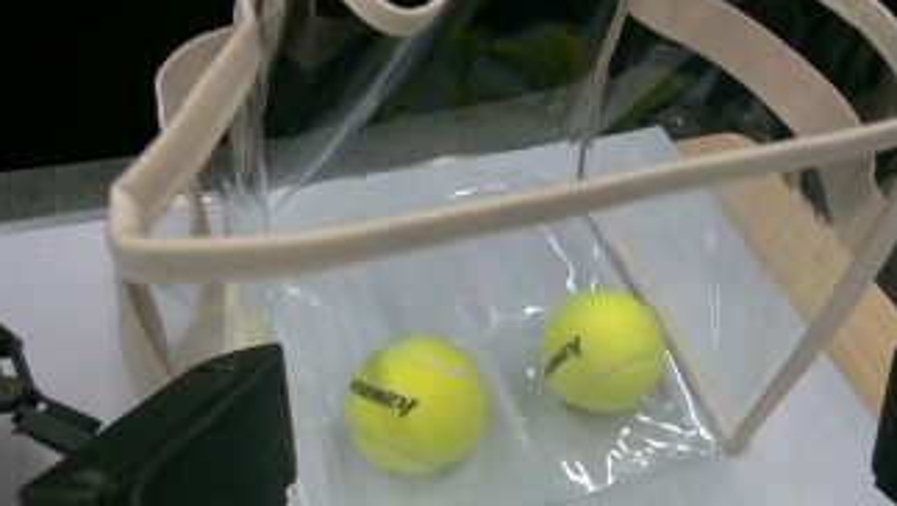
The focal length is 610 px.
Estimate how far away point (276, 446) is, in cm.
8.2
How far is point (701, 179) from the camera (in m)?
0.152
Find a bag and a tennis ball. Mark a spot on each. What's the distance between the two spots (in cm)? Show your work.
Bag: pixel (431, 159), depth ≈ 43.8 cm
Tennis ball: pixel (417, 390), depth ≈ 27.0 cm
Offset across the image ≈ 15.1 cm
Depth offset = 43.8 − 27.0 = 16.8 cm
Distance = √(offset across the image² + depth offset²) = √(15.1² + 16.8²) = 22.6 cm
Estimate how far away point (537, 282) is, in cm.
39.5
